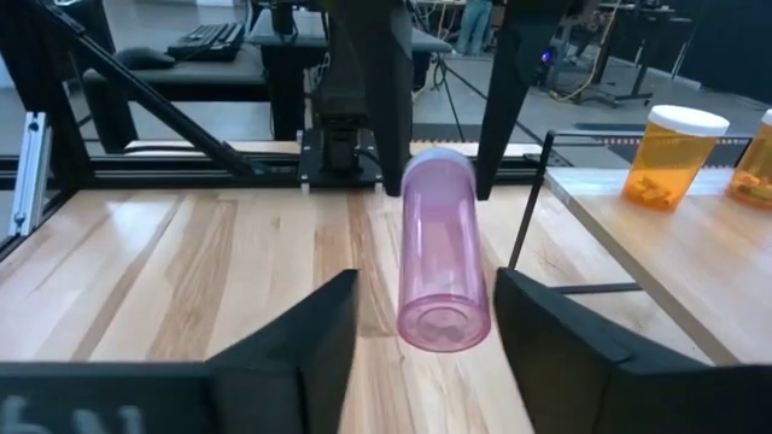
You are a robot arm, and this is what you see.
In a left-right mirrored copy of the photo, which side of the pink bottle at (443, 321) is the orange bottle at (684, 130) on, left or right? Left
Suppose a cable pulls the orange bottle at (684, 130) and the pink bottle at (443, 321) toward the lens at the same speed. Does the orange bottle at (684, 130) arrive first? No
If a torch held at the camera lights two identical objects, which ends up lit more strongly, the pink bottle at (443, 321) or the orange bottle at (684, 130)? The pink bottle
For an observer opposite the camera and looking at it, does the orange bottle at (684, 130) appear to the right of the pink bottle at (443, 321)? No
